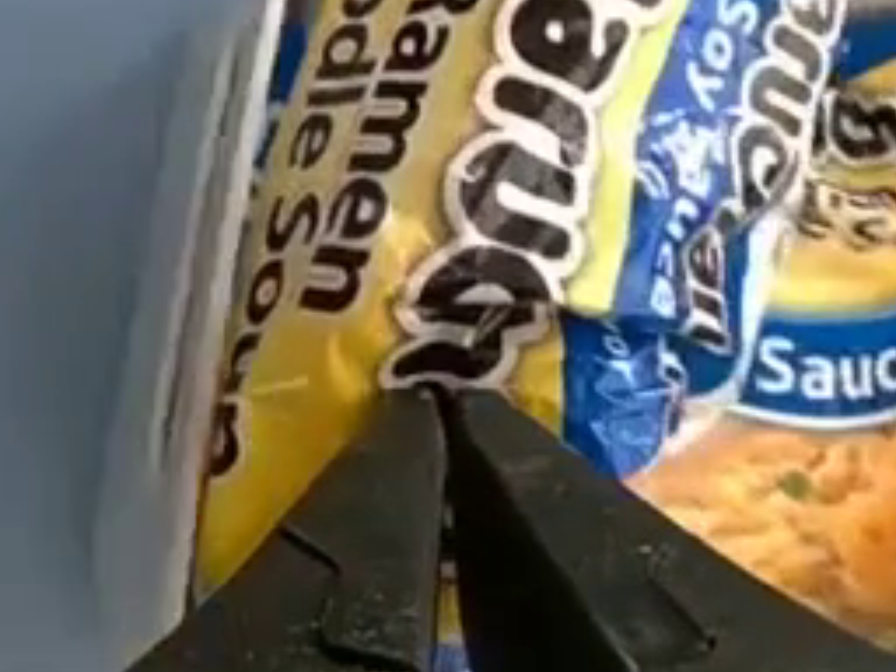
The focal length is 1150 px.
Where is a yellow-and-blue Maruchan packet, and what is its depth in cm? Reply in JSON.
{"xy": [547, 124], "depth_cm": 10.9}
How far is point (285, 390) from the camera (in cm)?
10.7
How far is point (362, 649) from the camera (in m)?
0.061
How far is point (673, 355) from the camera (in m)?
0.117
